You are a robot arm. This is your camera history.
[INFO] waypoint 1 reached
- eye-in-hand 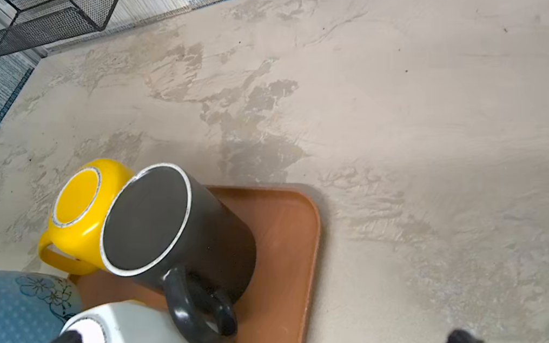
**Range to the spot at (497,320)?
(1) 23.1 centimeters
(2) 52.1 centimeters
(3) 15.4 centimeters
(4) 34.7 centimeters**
1

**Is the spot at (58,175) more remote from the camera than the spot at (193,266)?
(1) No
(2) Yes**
2

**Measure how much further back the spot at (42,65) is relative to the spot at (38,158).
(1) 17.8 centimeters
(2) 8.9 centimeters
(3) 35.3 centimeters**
1

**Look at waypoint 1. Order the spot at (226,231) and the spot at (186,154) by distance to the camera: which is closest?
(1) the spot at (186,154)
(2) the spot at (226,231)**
2

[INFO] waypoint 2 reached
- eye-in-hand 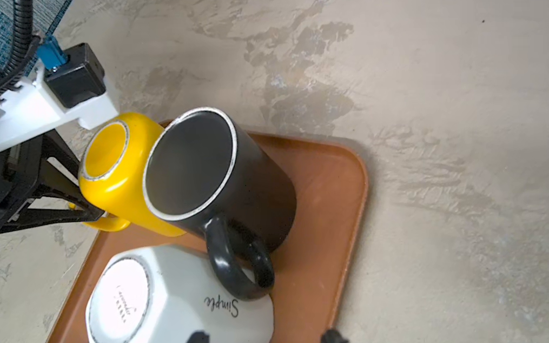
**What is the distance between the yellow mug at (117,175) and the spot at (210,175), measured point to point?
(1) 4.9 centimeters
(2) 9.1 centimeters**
2

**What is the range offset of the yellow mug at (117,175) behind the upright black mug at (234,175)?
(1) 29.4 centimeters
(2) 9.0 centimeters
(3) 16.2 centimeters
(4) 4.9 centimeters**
4

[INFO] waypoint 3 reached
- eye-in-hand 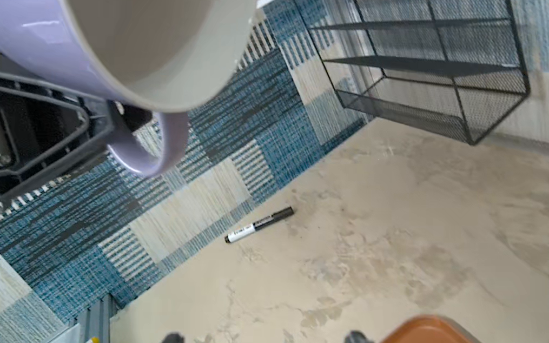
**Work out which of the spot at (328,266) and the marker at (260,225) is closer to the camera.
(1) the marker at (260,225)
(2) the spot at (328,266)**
2

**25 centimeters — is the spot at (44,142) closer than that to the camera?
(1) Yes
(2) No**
1

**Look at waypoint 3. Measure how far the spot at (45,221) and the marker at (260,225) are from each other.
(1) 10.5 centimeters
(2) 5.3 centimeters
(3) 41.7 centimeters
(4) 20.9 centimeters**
3

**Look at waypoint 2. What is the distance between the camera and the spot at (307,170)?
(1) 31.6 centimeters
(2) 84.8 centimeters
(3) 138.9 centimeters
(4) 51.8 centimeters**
1

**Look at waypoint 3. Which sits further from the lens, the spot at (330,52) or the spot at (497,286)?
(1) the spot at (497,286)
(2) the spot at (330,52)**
2

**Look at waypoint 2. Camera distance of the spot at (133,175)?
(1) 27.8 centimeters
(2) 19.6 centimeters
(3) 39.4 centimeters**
1

